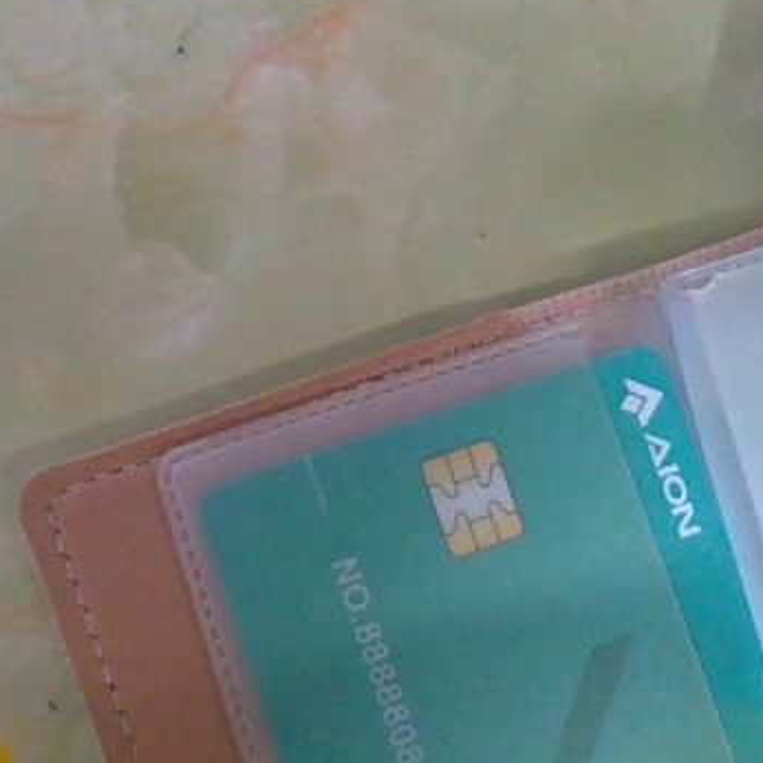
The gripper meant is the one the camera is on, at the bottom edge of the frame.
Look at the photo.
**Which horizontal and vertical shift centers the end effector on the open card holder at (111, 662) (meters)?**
That's 0.038m left and 0.005m up.

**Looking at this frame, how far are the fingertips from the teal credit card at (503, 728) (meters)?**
Looks like 0.008m.

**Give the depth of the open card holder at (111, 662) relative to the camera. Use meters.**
Approximately 0.098m.

